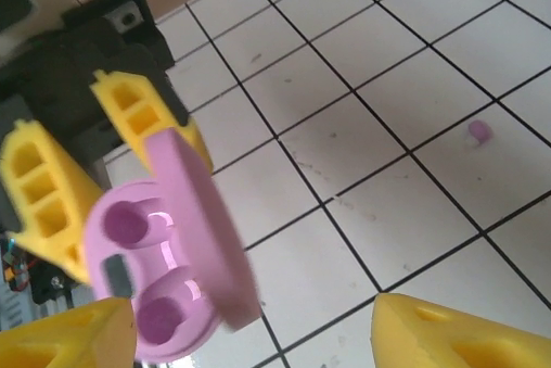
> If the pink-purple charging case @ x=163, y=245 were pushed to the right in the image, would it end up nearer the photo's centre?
Yes.
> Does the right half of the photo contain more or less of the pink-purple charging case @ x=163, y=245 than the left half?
Less.
